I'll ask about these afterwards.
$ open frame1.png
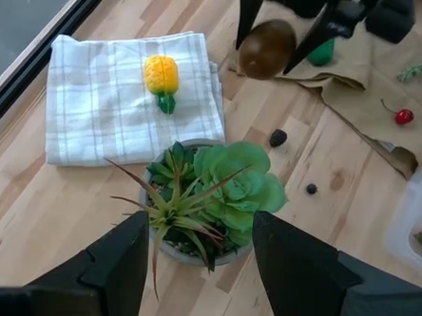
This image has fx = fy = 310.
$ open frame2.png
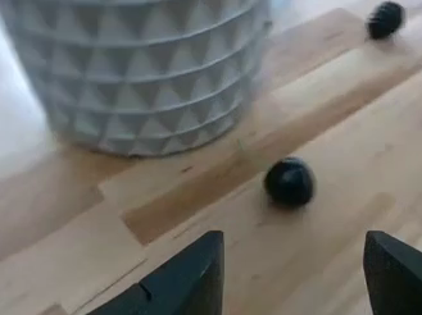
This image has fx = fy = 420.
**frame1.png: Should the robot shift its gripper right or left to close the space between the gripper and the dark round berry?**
Right

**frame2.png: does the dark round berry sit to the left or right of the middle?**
Right

